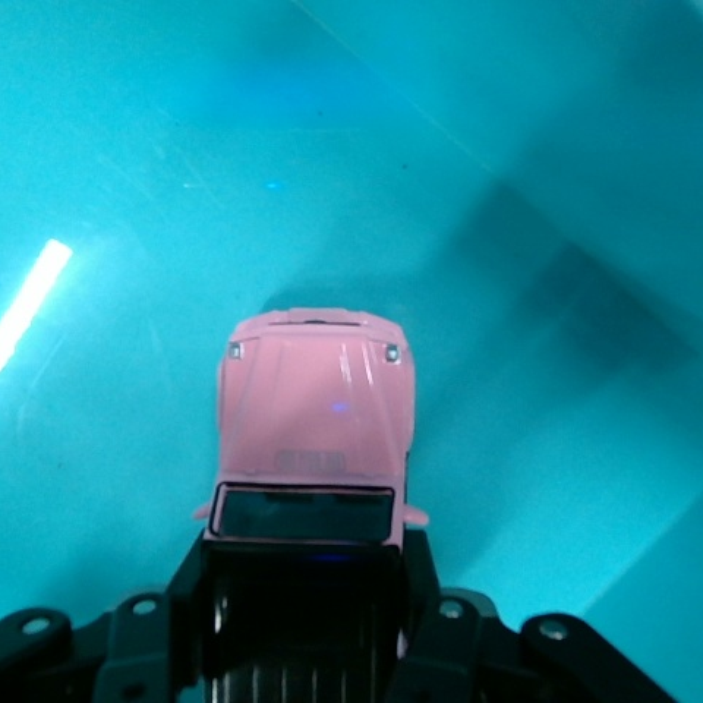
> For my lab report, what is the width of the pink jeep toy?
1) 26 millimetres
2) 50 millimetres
2)
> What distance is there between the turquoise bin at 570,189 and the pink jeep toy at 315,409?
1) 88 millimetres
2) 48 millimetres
1)
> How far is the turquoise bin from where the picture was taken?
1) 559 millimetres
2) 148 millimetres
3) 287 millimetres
2)
